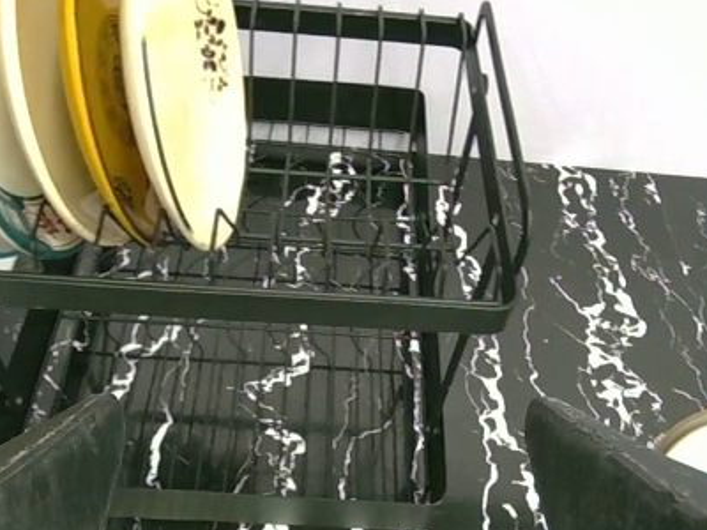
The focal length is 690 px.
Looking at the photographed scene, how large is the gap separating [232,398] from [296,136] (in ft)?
0.960

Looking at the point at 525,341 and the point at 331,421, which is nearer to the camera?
the point at 331,421

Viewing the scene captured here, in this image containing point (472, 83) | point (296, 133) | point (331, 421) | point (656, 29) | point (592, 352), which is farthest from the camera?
point (296, 133)

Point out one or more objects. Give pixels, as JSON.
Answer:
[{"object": "rack", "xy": [299, 280]}]

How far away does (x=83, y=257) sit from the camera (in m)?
0.579

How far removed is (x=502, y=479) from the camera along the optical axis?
48.5 cm

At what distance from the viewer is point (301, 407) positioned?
0.510m

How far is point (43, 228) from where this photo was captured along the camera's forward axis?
0.289 meters

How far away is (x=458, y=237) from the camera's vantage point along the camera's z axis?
644mm

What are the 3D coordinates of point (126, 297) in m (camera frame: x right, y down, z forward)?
(-0.088, 0.013, 0.265)

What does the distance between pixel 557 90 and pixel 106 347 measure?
18.18 inches

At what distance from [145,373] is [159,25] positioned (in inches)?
11.13

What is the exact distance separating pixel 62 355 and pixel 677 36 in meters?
0.579

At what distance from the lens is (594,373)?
0.556m

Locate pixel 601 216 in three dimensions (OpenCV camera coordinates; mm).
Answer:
(241, -46, 681)

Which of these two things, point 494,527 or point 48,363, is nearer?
point 494,527

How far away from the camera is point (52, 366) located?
0.506 metres

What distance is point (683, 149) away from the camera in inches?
28.04
